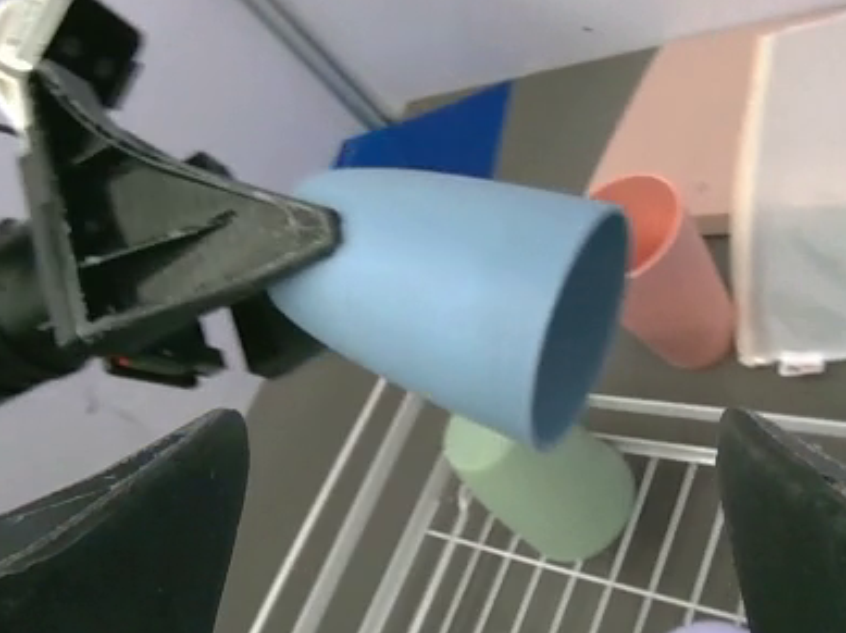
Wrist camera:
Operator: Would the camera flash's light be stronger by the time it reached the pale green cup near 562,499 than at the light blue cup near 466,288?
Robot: no
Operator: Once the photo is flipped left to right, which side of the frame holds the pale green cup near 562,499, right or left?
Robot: left
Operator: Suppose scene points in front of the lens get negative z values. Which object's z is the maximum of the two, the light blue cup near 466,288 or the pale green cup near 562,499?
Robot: the light blue cup
